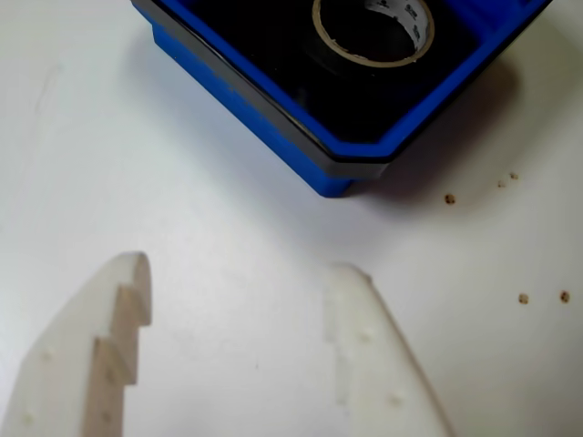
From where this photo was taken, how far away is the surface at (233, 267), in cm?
approximately 18.9 cm

